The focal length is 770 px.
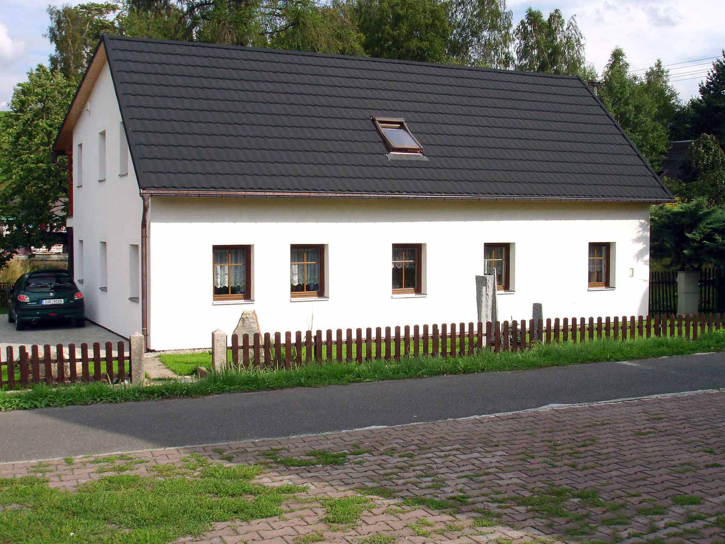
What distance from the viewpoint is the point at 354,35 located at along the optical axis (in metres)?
34.7

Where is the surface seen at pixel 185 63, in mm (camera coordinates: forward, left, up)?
(17691, 4074, 4792)

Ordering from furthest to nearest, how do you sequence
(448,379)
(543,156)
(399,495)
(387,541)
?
(543,156)
(448,379)
(399,495)
(387,541)

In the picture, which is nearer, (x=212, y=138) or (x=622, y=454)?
(x=622, y=454)

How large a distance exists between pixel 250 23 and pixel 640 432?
2773 centimetres

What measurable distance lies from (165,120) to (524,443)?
11073 millimetres

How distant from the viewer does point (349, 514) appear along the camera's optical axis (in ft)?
17.9

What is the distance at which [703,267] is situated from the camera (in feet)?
75.8

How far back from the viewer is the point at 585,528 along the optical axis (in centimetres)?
521

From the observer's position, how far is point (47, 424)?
330 inches

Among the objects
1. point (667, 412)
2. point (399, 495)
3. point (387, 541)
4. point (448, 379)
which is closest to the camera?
point (387, 541)

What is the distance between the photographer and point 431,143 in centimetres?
1811

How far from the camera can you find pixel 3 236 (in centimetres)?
2621

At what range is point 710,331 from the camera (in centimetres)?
1469

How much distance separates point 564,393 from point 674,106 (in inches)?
2452

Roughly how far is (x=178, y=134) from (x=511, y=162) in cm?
790

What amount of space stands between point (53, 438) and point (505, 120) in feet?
49.7

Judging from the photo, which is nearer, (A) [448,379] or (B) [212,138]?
(A) [448,379]

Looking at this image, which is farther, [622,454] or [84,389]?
[84,389]

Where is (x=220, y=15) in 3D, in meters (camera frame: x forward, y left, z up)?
(31.51, 5.81, 10.48)

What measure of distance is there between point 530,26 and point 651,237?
77.6ft

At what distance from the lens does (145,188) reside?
1400cm

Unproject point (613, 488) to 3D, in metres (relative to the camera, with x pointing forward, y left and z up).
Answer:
(6.10, -1.99, -1.71)
